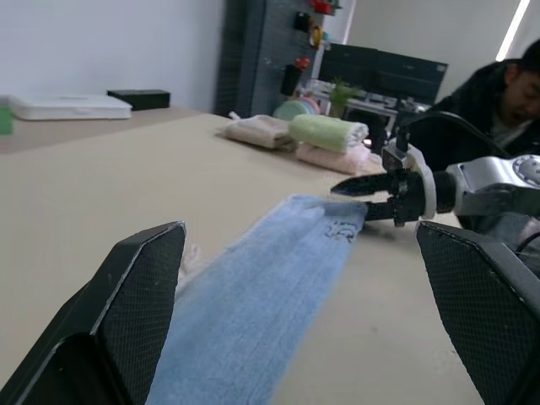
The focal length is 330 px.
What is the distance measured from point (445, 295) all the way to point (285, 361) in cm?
14.0

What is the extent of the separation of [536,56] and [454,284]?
40.37 inches

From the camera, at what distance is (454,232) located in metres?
0.08

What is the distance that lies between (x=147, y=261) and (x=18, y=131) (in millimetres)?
574

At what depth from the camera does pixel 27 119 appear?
55.3 centimetres

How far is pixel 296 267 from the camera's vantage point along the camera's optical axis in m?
0.29

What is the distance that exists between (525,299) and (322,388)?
0.16 meters

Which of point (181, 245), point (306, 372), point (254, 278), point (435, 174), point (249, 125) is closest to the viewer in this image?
point (181, 245)

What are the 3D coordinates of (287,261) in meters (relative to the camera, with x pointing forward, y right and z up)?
(0.295, 0.015, -0.049)

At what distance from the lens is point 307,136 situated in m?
0.61

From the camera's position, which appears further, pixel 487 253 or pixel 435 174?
pixel 435 174

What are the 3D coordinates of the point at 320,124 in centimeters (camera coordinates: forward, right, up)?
(61.5, 9.3, 15.1)

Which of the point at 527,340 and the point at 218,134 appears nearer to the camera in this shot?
the point at 527,340

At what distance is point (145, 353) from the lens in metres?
0.07

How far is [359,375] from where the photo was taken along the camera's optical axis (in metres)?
0.21

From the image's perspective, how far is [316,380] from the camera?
197mm

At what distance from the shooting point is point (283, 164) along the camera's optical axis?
0.60 meters
